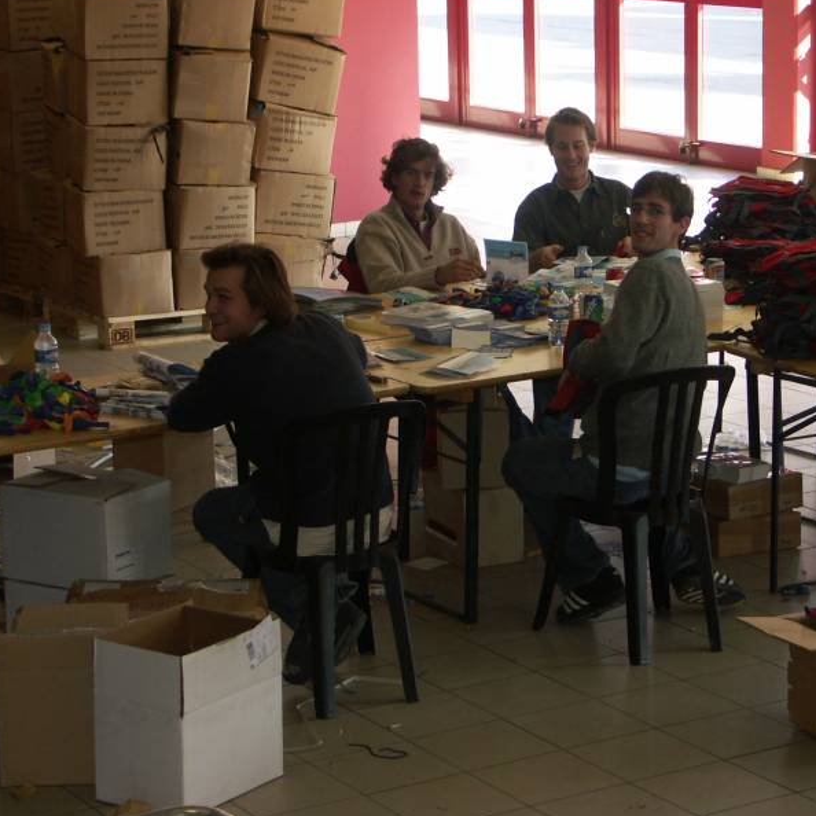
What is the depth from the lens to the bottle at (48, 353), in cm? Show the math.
Edge pixels: (46, 322), (46, 378)
Physical span across the line of sight ≈ 16.8 cm
Span in the image = 378 - 322 = 56 px
Focal length ≈ 2760 px
Depth = focal length * physical span / span in the image = 2760 * 16.8 / 56 = 828.0 cm
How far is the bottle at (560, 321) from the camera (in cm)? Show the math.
Edge pixels: (560, 287), (560, 347)
Physical span across the line of sight ≈ 19.4 cm
Span in the image = 347 - 287 = 60 px
Depth = focal length * physical span / span in the image = 2760 * 19.4 / 60 = 892.4 cm
